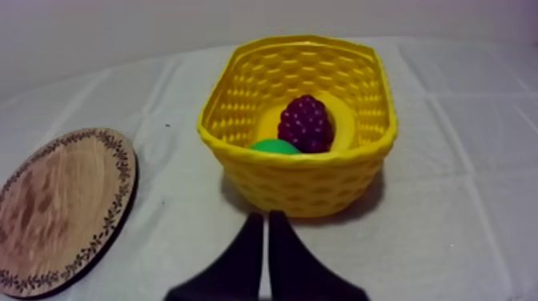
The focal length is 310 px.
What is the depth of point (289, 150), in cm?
30.1
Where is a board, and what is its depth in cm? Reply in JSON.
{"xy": [55, 209], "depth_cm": 34.3}
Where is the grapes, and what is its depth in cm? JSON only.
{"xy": [306, 122], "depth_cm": 33.9}
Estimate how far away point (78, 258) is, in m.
0.280
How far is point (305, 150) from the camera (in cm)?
33.1
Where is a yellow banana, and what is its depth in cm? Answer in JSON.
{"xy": [346, 121], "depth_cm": 36.6}
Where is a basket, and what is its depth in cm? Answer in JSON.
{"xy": [298, 183], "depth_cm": 25.3}
